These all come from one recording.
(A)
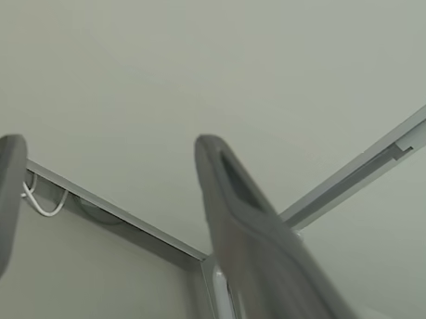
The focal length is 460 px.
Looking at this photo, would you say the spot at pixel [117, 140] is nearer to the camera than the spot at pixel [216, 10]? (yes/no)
no
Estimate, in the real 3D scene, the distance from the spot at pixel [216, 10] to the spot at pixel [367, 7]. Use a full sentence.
The spot at pixel [367, 7] lies at a distance from the spot at pixel [216, 10] of about 0.216 m.
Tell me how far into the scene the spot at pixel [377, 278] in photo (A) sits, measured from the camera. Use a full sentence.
The image puts the spot at pixel [377, 278] in photo (A) at a depth of 1.106 m.
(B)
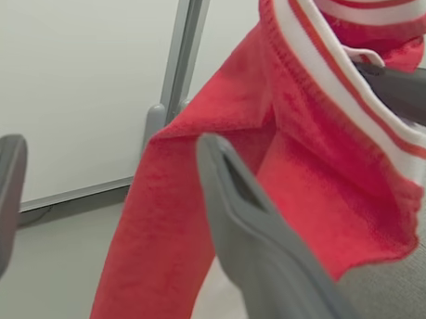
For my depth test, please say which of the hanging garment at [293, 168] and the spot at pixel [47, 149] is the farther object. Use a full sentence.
In this photo, of the hanging garment at [293, 168] and the spot at pixel [47, 149], the more distant one is the spot at pixel [47, 149].
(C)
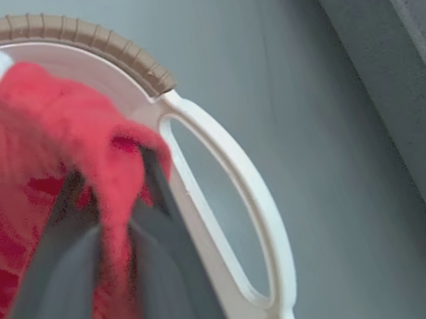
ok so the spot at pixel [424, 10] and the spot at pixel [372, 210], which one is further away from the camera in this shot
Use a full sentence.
Comparing the spot at pixel [424, 10] with the spot at pixel [372, 210], the object at greater depth is the spot at pixel [372, 210].
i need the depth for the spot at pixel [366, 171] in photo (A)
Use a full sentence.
The camera is separated from the spot at pixel [366, 171] in photo (A) by 0.900 m.
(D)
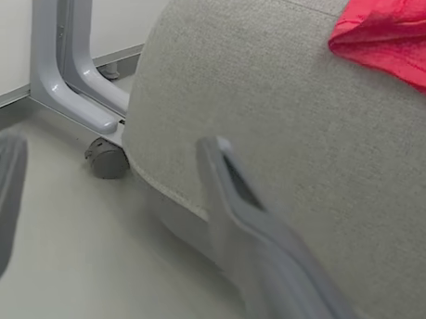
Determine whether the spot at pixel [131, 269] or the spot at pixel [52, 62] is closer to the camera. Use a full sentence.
Out of the spot at pixel [131, 269] and the spot at pixel [52, 62], closest to the camera is the spot at pixel [131, 269].
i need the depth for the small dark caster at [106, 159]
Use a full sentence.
The small dark caster at [106, 159] sits 0.630 m from the camera.
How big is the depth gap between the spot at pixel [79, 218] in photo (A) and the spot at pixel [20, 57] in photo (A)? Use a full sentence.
The depth gap between the spot at pixel [20, 57] in photo (A) and the farther spot at pixel [79, 218] in photo (A) is 0.241 m.
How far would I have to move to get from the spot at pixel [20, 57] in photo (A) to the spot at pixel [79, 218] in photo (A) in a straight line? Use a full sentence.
distance from the spot at pixel [20, 57] in photo (A) to the spot at pixel [79, 218] in photo (A) is roughly 0.361 m
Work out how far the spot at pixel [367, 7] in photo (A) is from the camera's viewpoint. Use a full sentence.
The estimated depth of the spot at pixel [367, 7] in photo (A) from the camera is 0.682 m.
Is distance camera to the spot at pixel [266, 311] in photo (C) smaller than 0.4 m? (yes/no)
yes
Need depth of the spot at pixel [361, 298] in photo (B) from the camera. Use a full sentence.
The camera depth at the spot at pixel [361, 298] in photo (B) is 0.504 m.
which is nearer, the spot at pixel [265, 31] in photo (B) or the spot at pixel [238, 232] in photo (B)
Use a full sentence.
Comparing the spot at pixel [265, 31] in photo (B) with the spot at pixel [238, 232] in photo (B), the nearer to the camera is the spot at pixel [238, 232] in photo (B).
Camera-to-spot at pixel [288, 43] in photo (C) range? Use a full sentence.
The camera depth at the spot at pixel [288, 43] in photo (C) is 0.460 m.
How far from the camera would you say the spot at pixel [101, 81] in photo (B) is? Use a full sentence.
From the lens, the spot at pixel [101, 81] in photo (B) is about 0.760 m away.
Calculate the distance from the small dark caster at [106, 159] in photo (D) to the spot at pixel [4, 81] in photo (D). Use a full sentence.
The estimated distance from the spot at pixel [4, 81] in photo (D) to the small dark caster at [106, 159] in photo (D) is 0.183 m.
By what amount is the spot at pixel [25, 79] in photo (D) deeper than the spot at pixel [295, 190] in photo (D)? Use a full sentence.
From the viewpoint, the spot at pixel [25, 79] in photo (D) is farther than the spot at pixel [295, 190] in photo (D) by approximately 0.246 m.
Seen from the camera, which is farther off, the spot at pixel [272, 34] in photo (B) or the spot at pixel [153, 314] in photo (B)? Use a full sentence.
Looking at the spot at pixel [272, 34] in photo (B) and the spot at pixel [153, 314] in photo (B), the one further back is the spot at pixel [153, 314] in photo (B).
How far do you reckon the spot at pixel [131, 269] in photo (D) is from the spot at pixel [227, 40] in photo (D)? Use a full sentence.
The 3D distance between the spot at pixel [131, 269] in photo (D) and the spot at pixel [227, 40] in photo (D) comes to 0.297 m.
